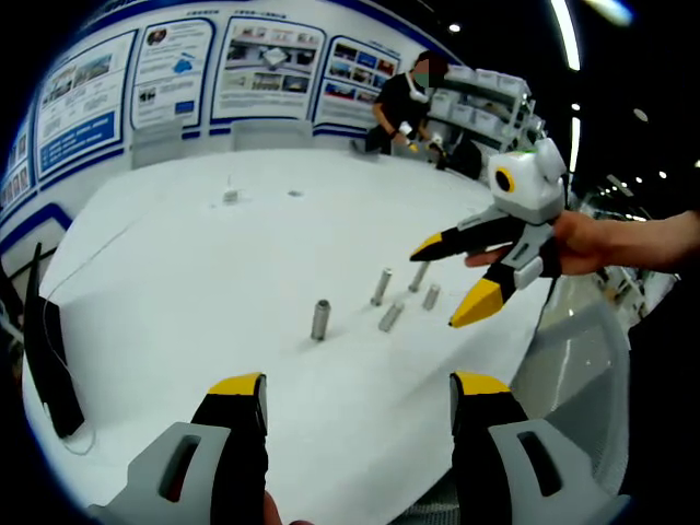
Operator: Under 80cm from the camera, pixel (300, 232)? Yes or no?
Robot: yes
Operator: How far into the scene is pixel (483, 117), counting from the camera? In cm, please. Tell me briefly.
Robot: Roughly 186.7cm from the viewpoint.
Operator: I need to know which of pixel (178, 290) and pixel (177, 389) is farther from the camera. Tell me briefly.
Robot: Pixel (178, 290) sits farther back.
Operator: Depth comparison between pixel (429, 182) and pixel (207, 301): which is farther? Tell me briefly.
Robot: Pixel (429, 182) is the more distant one.
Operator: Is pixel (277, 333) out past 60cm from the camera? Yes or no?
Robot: no
